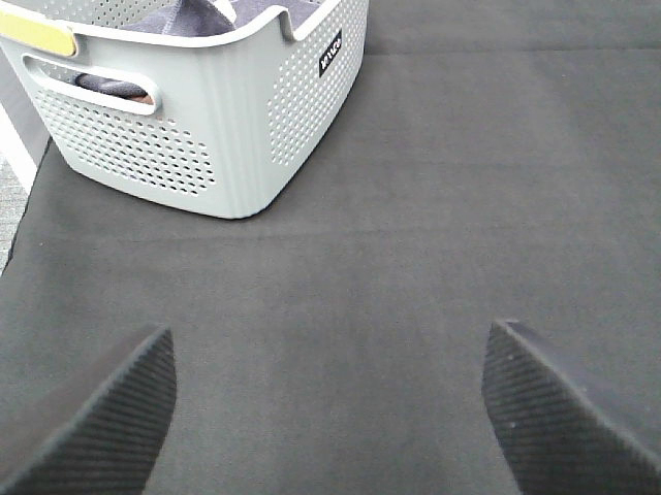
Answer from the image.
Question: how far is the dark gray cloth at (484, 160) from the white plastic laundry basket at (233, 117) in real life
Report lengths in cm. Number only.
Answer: 29

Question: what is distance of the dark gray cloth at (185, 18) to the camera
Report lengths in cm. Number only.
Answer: 55

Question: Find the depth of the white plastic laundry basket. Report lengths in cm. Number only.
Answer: 39

